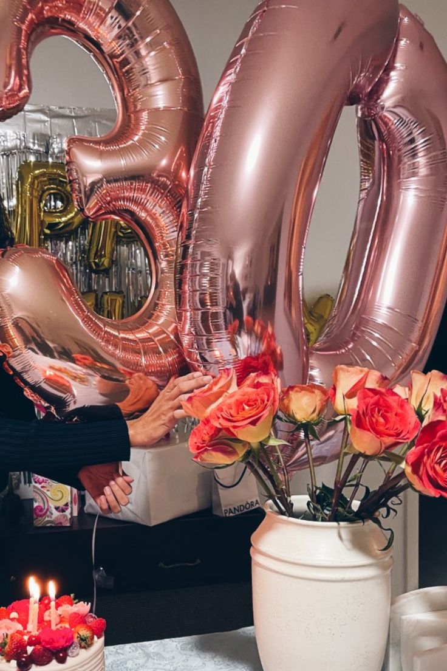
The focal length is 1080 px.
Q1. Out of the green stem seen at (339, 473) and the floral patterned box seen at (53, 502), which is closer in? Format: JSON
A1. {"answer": "green stem"}

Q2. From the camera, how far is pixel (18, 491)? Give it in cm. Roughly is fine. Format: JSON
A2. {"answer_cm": 284}

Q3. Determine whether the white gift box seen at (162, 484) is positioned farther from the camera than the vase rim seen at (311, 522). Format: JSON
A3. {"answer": true}

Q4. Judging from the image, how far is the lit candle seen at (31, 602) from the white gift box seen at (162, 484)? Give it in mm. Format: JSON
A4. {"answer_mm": 1222}

